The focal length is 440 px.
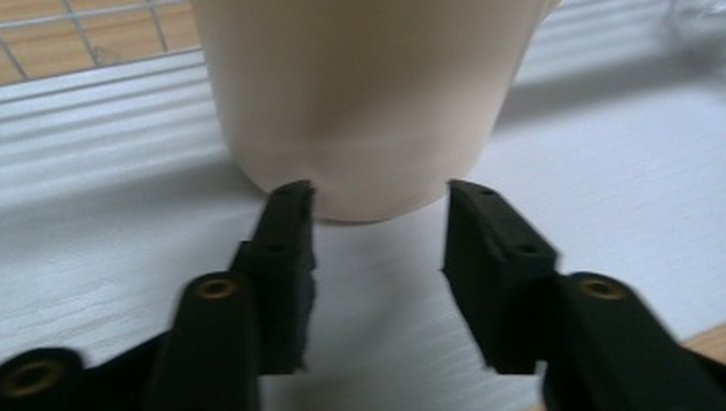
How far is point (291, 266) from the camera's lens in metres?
0.07

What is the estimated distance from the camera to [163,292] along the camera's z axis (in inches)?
4.59

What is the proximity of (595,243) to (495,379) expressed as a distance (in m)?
0.05

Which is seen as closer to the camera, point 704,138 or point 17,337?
point 17,337

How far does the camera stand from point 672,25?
0.18 meters

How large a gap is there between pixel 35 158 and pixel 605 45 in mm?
216

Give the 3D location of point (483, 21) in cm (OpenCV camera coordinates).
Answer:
(2.2, -3.4, 8.2)

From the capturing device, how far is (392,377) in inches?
4.42

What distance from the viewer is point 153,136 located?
141 mm

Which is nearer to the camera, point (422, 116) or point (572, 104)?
point (422, 116)

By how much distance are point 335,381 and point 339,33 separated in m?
0.08

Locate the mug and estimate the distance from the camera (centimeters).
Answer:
[364,71], 8.5 centimeters

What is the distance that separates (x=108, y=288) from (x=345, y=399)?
70 millimetres

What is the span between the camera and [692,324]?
0.415ft

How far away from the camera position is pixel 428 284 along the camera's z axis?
0.12 m

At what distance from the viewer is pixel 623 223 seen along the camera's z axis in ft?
0.46

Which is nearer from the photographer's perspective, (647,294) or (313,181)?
(313,181)

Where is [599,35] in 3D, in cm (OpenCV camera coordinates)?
(9.8, -7.1, 18.7)
